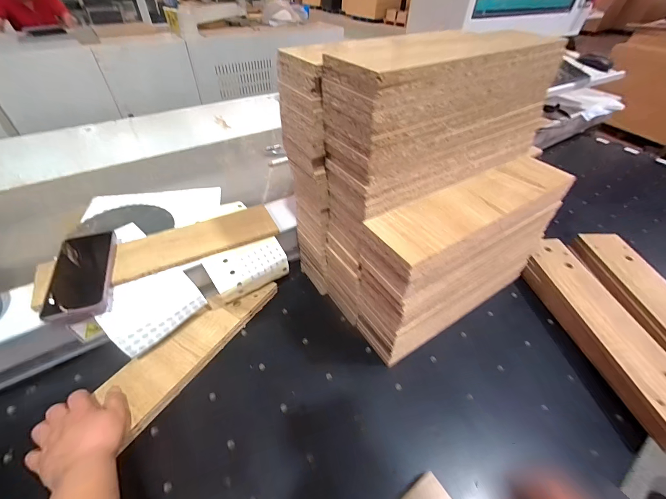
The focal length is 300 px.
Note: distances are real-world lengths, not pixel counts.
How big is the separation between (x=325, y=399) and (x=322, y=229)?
270 mm

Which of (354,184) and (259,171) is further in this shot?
(259,171)

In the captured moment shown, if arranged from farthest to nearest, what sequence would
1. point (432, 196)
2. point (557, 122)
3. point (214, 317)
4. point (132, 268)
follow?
point (557, 122) > point (214, 317) > point (132, 268) > point (432, 196)

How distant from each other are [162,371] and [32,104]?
6.044 ft

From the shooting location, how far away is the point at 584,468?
1.253 ft

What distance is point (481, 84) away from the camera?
368 mm

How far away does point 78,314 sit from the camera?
16.60 inches

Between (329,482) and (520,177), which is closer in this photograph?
(329,482)

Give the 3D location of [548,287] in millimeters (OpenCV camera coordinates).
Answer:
(415, 73, 572)

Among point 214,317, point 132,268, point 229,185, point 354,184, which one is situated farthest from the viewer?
point 229,185

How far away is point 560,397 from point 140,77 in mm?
2059

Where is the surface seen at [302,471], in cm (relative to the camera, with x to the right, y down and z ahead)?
(-4.1, 29.3, 39.1)

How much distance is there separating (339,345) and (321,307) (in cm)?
8.9

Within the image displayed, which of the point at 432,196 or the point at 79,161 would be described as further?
the point at 79,161

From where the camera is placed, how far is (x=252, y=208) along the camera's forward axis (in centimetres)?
60.0

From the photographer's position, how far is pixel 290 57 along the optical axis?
1.168 feet

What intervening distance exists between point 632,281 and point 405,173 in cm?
54.3

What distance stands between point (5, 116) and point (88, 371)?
172.1 cm

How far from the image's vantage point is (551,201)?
0.487 meters

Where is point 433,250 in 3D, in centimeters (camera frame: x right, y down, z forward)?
(11.9, 0.2, 35.1)

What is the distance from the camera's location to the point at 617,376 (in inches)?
17.61

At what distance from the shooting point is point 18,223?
553 mm

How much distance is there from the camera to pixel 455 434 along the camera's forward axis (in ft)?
1.401
